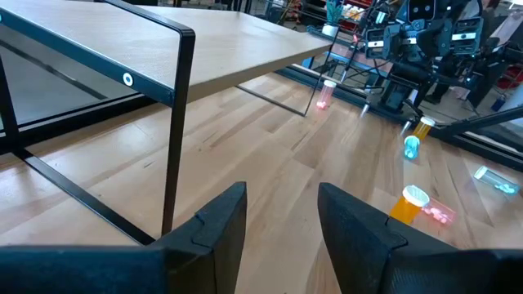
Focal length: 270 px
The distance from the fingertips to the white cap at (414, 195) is 23 centimetres.
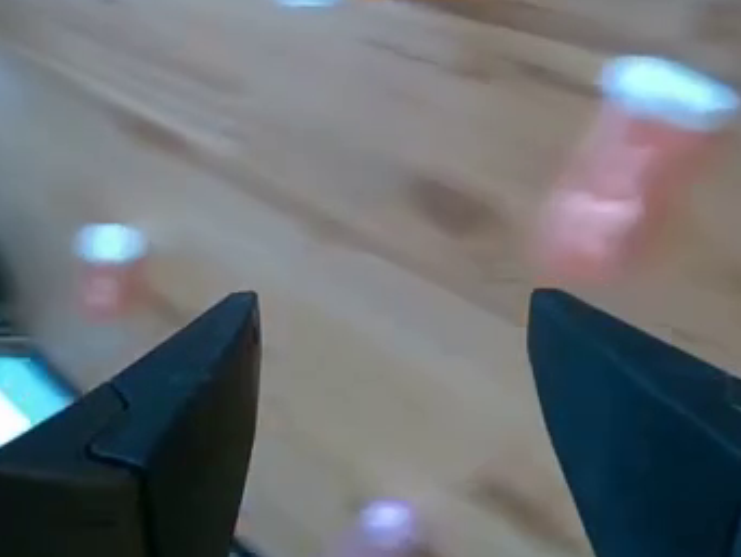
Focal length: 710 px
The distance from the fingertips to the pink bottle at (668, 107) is 12 centimetres.
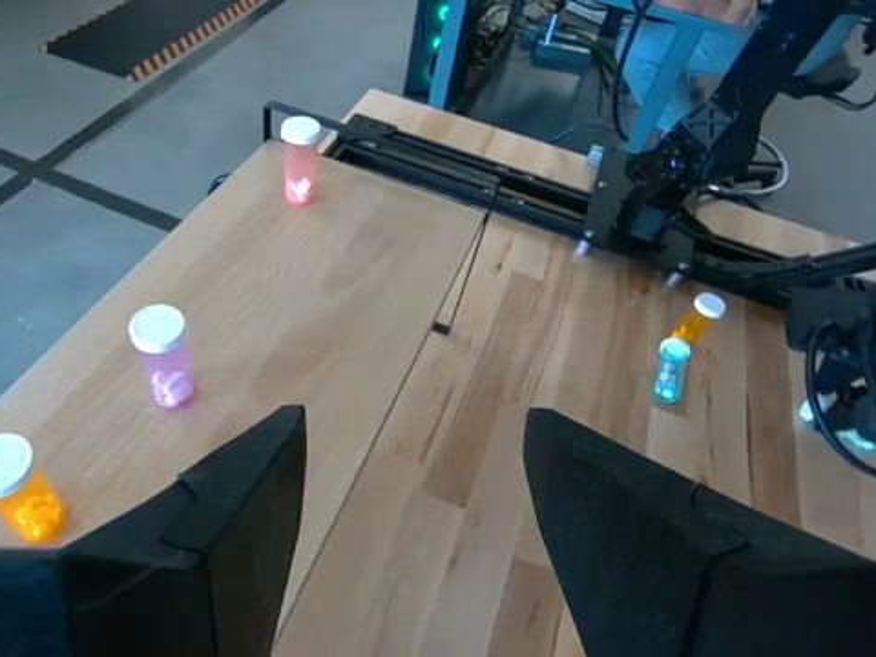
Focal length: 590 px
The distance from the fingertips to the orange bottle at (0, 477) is 21 centimetres.
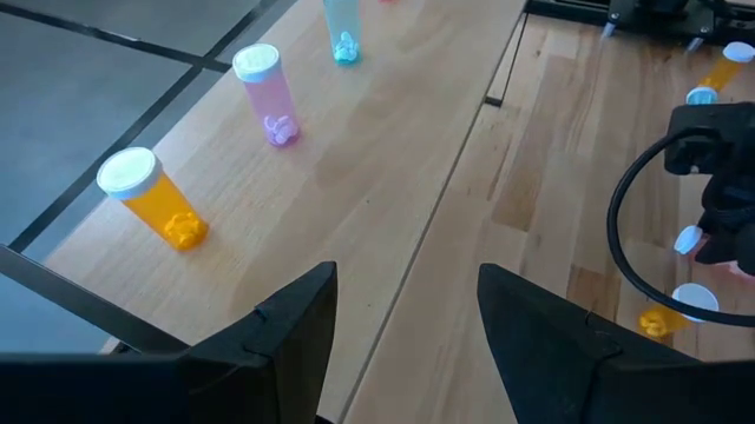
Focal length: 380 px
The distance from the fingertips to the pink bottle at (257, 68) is 16 centimetres.
